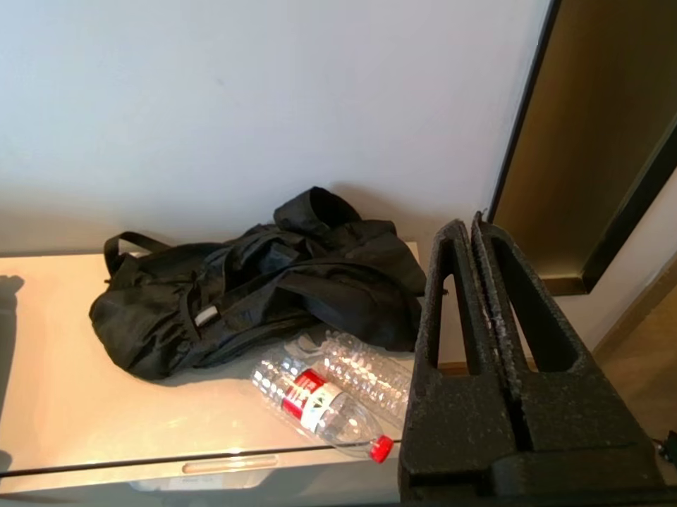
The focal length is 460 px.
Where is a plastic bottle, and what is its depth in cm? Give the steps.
Location: (319, 407)
Opposite edges: (256, 362), (386, 455)
Size in pixels = sqrt((386 - 256)**2 + (455 - 362)**2) = 160 px
Physical size ~ 21.3 cm
Distance from the camera = focal length * physical size / size in pixels = 460 * 21.3 / 160 = 61.2 cm
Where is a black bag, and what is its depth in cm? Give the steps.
Location: (203, 300)
Opposite edges: (97, 298), (416, 262)
Size in pixels = sqrt((416 - 97)**2 + (298 - 262)**2) = 321 px
Physical size ~ 44.9 cm
Distance from the camera = focal length * physical size / size in pixels = 460 * 44.9 / 321 = 64.3 cm
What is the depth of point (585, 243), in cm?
95.7
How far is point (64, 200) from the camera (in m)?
0.671
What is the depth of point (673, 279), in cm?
111.9
